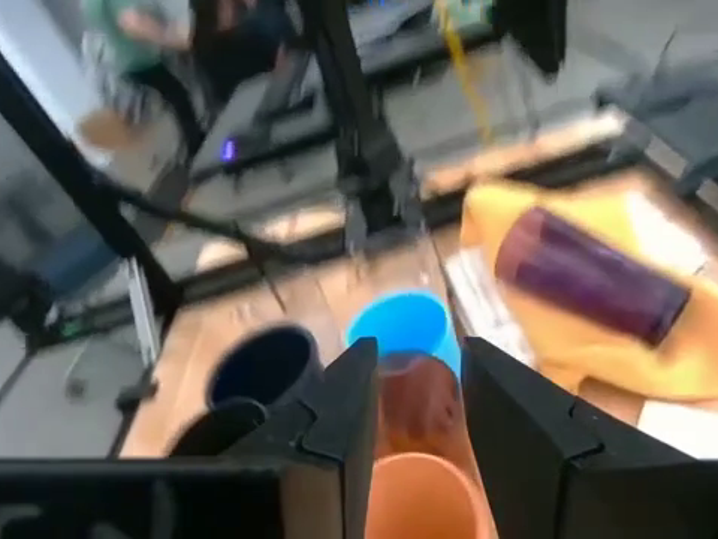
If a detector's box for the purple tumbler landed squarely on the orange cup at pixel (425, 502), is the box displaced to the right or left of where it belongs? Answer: left
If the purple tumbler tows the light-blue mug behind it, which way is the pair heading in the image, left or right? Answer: right
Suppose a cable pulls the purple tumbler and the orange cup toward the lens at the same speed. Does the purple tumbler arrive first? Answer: no
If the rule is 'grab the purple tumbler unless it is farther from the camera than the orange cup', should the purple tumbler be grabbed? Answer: no
